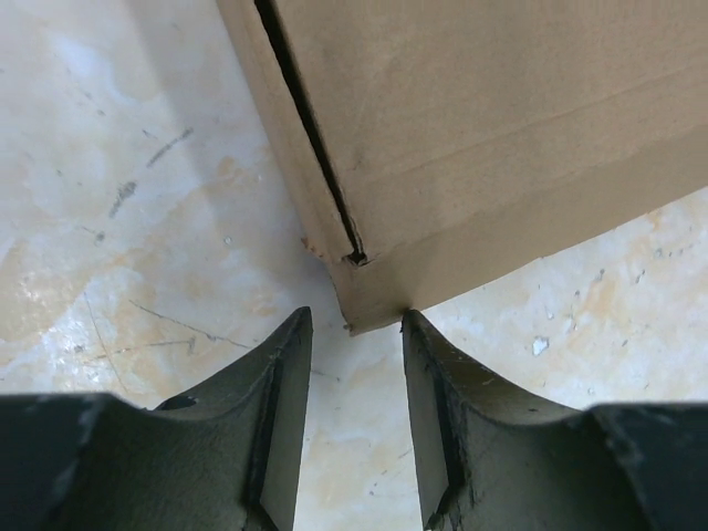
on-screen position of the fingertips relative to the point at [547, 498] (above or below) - Above
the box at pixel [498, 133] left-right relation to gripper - Right
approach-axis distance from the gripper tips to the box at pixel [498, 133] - 0.014 meters
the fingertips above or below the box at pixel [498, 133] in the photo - Below
